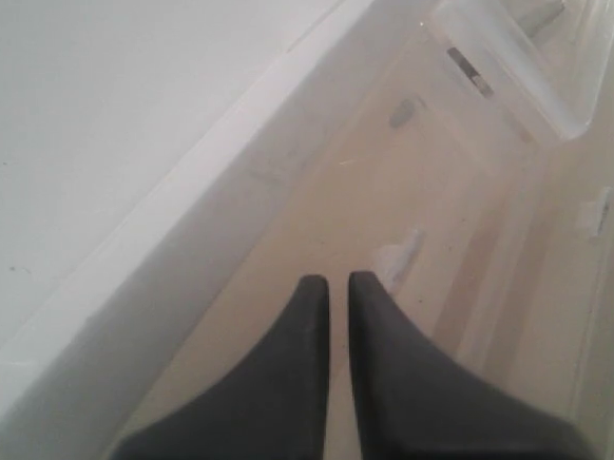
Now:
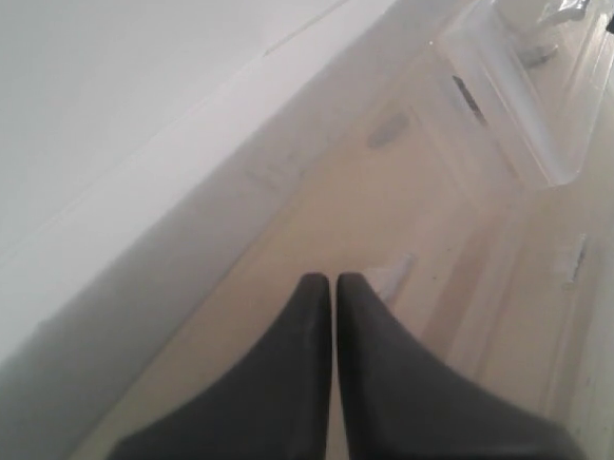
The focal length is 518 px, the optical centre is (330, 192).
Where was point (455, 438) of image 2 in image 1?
on the gripper
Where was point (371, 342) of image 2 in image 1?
on the gripper
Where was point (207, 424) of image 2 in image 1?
on the gripper
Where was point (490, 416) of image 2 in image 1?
on the gripper
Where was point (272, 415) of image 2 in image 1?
on the gripper
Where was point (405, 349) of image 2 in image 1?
on the gripper
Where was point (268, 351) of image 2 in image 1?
on the gripper
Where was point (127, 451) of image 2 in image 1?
on the gripper
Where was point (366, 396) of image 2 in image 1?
on the gripper
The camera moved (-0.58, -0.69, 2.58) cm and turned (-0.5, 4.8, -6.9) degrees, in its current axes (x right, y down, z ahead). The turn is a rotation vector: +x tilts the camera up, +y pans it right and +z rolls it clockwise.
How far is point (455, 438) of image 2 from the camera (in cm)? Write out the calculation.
Match in image 1: it moves with the camera, so can't triangulate
Estimated depth ~ 5.4 cm
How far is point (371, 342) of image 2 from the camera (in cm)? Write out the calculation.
Match in image 1: it moves with the camera, so can't triangulate
Estimated depth ~ 8.4 cm
